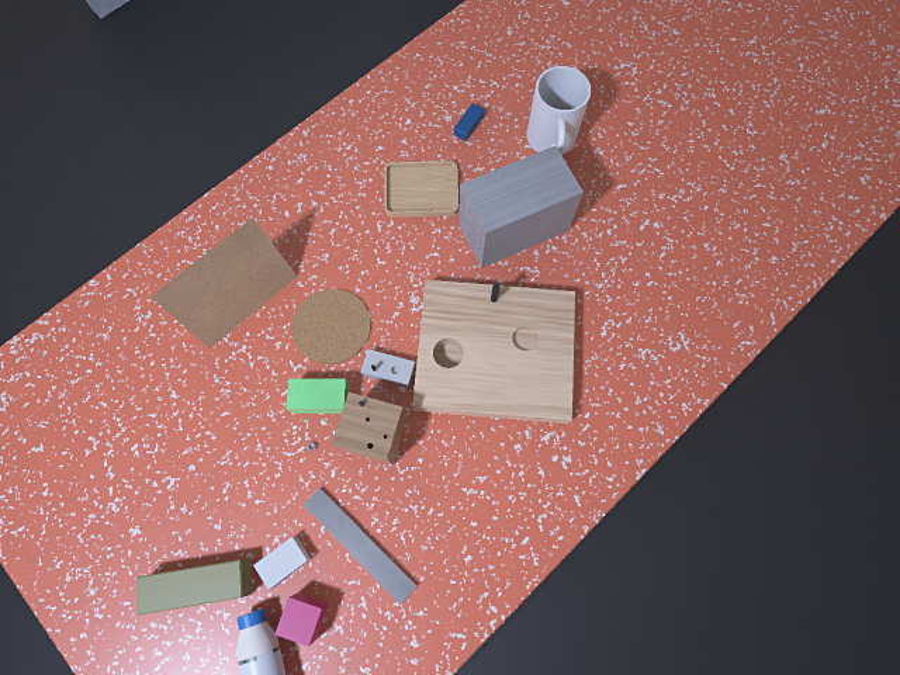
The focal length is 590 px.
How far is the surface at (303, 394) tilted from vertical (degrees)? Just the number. 90
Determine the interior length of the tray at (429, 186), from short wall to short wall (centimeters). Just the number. 10
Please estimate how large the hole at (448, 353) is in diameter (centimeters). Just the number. 4
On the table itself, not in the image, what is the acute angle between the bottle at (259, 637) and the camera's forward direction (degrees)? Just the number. 18
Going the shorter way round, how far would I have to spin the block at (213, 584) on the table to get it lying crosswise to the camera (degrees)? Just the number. 9
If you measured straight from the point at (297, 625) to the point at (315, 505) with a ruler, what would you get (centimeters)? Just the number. 13
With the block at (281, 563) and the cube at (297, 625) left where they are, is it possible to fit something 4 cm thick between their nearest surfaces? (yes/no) no
